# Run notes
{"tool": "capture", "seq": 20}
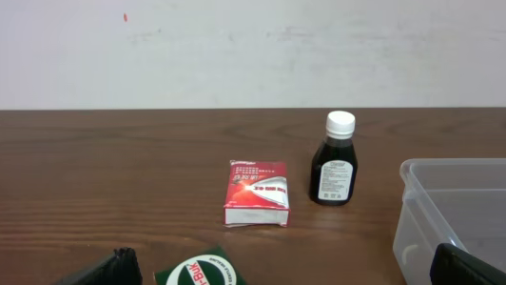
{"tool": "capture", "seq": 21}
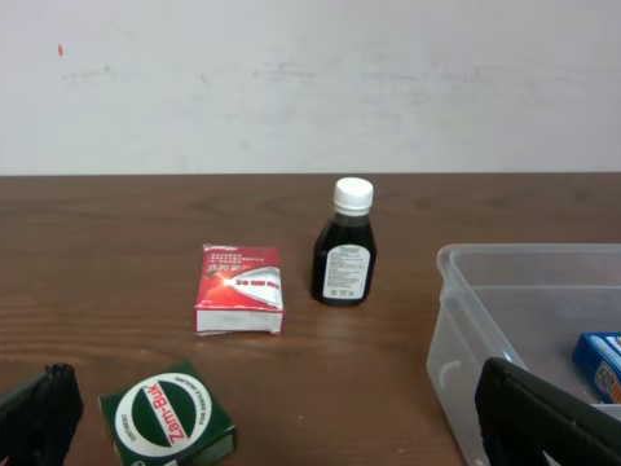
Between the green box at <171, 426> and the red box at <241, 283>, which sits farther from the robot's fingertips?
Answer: The red box
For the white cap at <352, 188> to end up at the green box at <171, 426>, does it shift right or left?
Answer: Left
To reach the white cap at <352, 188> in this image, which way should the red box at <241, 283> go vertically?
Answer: Up
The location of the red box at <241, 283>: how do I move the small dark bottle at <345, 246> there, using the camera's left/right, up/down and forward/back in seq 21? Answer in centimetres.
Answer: 8.4 cm to the left; 3.1 cm down; 0.3 cm forward
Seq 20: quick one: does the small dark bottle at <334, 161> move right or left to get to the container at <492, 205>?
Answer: Right
